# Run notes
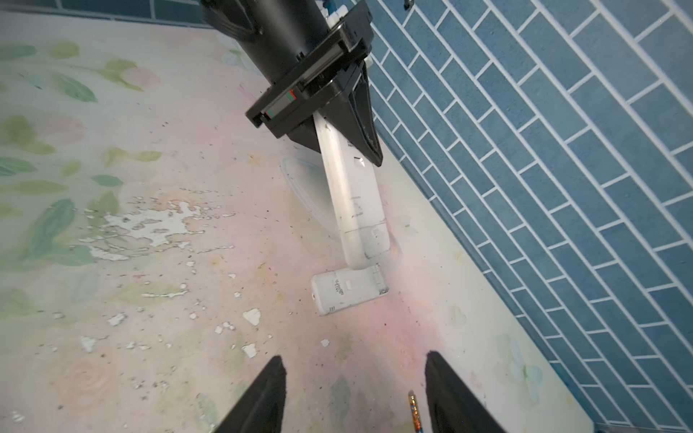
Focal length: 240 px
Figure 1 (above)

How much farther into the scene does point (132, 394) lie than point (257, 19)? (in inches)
3.1 inches

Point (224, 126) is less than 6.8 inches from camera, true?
no

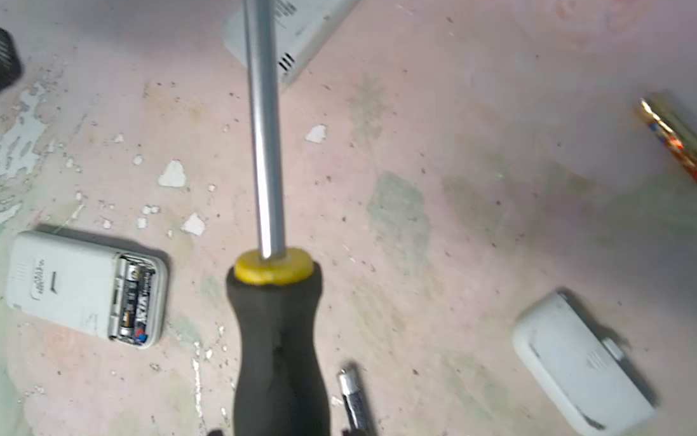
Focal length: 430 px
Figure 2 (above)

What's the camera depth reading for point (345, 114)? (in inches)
9.6 inches

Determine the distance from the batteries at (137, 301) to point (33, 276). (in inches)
3.6 inches

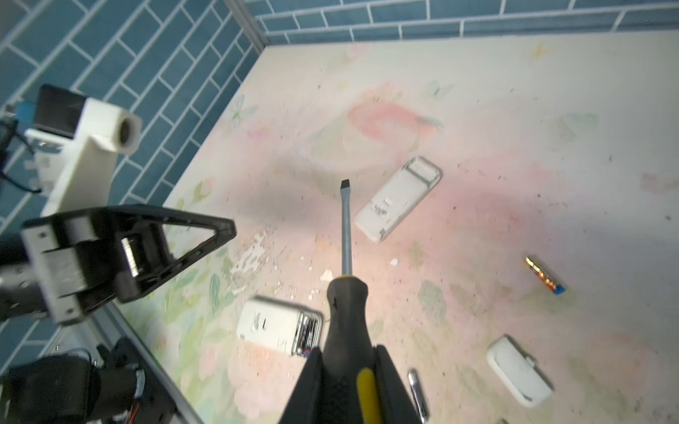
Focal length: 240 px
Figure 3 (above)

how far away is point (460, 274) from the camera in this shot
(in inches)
11.6 inches

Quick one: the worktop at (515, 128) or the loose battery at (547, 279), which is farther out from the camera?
the worktop

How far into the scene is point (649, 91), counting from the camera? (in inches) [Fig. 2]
8.4 inches

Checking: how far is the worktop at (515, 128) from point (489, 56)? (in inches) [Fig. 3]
5.8 inches

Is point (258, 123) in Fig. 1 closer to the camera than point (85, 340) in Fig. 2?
yes

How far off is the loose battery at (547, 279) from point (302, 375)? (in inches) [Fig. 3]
11.5 inches

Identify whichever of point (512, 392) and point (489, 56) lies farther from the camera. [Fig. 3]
point (489, 56)

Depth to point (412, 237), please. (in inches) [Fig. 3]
13.1 inches

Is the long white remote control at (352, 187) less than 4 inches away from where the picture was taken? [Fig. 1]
no

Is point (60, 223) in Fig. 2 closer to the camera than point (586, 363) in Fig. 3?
no

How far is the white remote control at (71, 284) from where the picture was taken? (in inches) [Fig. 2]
10.4 inches

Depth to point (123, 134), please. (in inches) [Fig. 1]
12.6 inches

